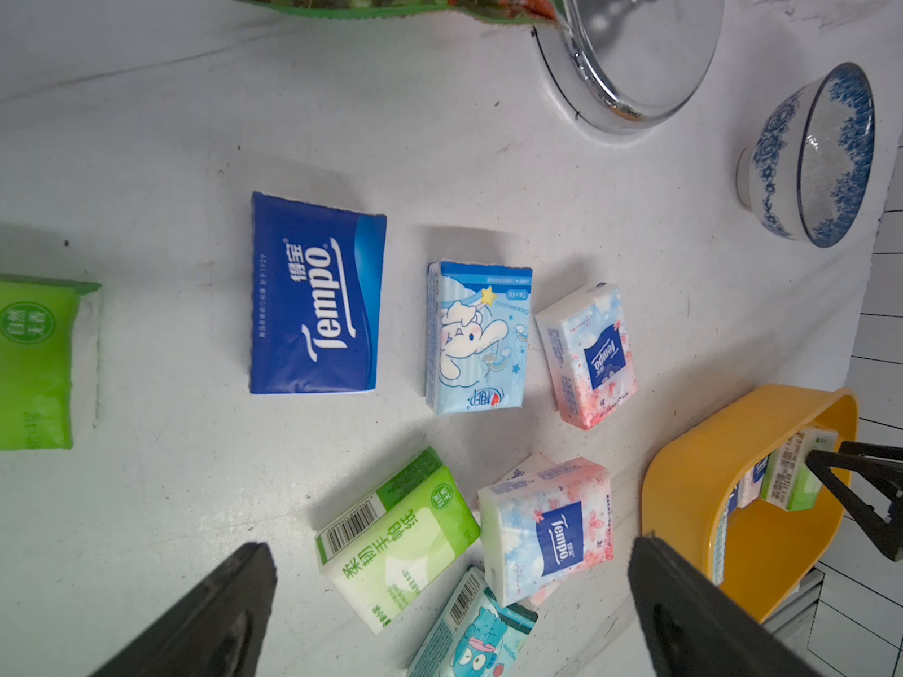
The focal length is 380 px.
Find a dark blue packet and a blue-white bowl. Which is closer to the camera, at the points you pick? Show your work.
Dark blue packet: pixel (318, 247), depth ~ 15.2 cm
Blue-white bowl: pixel (826, 170), depth ~ 31.5 cm
Comparison: 15.2 < 31.5
Answer: dark blue packet
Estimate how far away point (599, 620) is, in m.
0.34
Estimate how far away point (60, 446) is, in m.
0.13
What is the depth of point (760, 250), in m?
0.37
